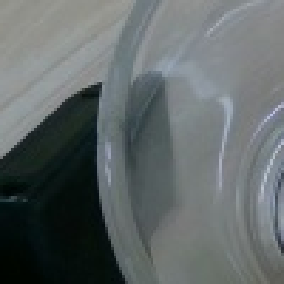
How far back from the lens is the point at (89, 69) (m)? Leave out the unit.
0.206
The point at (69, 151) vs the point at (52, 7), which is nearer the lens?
point at (69, 151)
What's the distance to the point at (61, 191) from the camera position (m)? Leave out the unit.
0.077
